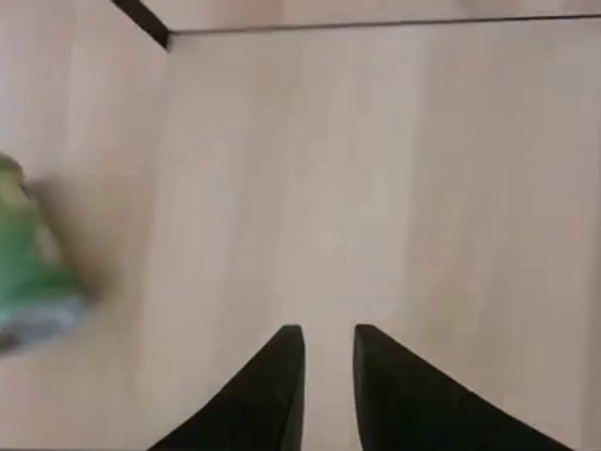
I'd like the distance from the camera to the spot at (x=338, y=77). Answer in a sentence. Relative to the camera, the spot at (x=338, y=77) sits at a depth of 23.9 centimeters.
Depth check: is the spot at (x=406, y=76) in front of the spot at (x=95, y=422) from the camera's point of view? yes
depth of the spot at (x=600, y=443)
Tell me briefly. The spot at (x=600, y=443) sits 24.1 centimeters from the camera.
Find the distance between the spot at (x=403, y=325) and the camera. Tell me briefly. The scene depth at the spot at (x=403, y=325) is 22.1 centimeters.
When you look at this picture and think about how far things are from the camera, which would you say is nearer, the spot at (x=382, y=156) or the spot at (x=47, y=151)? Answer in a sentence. Comparing the spot at (x=382, y=156) and the spot at (x=47, y=151), the smaller distance from the camera belongs to the spot at (x=382, y=156).
